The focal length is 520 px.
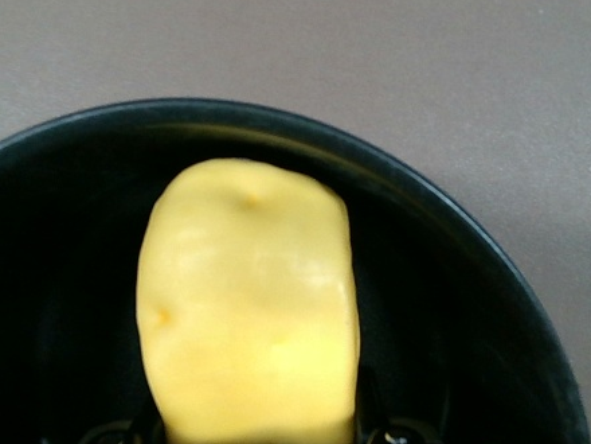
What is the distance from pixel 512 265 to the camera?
10.8 centimetres

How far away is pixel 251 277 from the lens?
0.12 metres

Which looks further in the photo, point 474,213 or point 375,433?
point 474,213

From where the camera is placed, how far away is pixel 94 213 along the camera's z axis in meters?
0.17

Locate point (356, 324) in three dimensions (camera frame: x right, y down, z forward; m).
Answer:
(0.015, 0.024, 0.124)

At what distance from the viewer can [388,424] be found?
0.12 m

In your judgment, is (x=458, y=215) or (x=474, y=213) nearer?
(x=458, y=215)

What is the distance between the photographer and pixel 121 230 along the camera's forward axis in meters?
0.18

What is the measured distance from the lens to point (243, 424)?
122 millimetres

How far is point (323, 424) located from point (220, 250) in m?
0.05

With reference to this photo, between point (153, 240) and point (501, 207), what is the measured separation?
4.98 inches

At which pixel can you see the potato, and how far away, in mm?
(247,337), 117 mm

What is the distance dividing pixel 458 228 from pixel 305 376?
4.8 cm

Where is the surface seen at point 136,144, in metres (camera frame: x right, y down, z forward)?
(-0.038, -0.019, 0.124)

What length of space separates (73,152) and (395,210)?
80 millimetres

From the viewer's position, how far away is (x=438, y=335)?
0.17 metres

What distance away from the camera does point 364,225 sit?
0.540ft

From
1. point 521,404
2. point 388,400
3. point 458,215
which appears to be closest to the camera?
point 458,215
